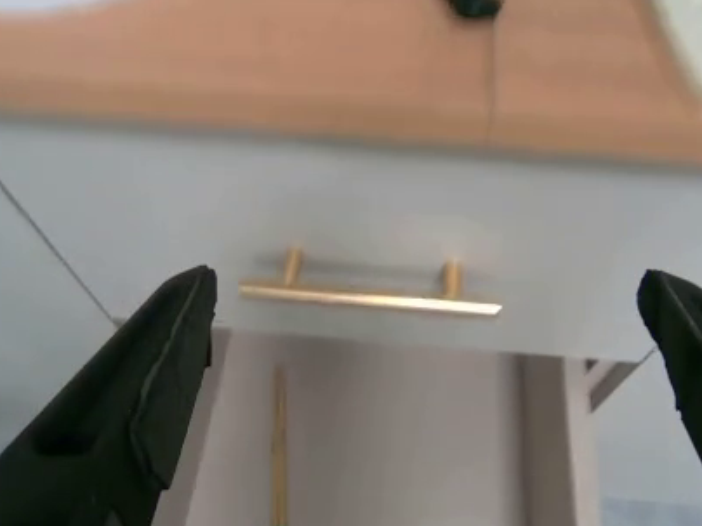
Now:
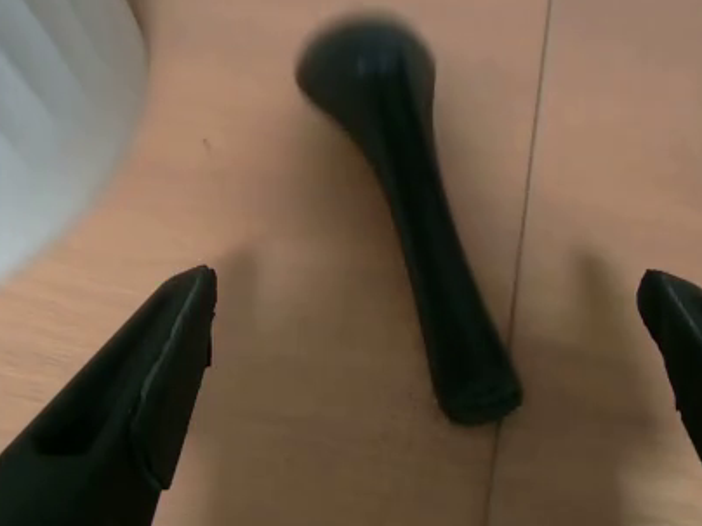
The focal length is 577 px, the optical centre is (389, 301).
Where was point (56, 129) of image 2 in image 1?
out of view
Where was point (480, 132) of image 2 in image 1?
out of view
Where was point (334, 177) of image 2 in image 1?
out of view
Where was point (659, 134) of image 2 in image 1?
out of view
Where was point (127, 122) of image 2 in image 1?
out of view
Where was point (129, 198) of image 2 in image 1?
out of view
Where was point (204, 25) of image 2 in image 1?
out of view
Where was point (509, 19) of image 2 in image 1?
out of view
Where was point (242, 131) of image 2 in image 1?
out of view
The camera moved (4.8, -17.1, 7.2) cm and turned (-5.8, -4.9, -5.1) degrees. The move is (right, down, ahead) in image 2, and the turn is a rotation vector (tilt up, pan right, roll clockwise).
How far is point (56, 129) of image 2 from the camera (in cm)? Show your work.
Match in image 1: out of view, so can't triangulate
Estimated depth ≈ 16.5 cm
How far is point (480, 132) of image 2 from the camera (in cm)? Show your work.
Match in image 1: out of view, so can't triangulate
Estimated depth ≈ 21.6 cm
